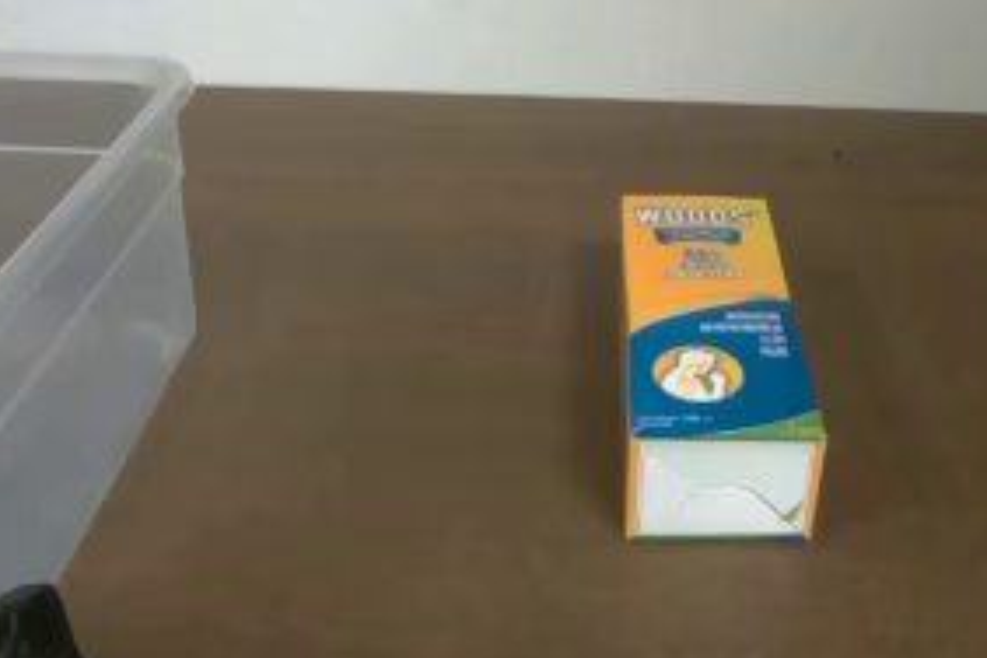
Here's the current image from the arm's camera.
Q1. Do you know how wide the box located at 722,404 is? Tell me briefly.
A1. 55mm, roughly.

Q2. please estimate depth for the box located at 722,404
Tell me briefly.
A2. It's 334mm away.

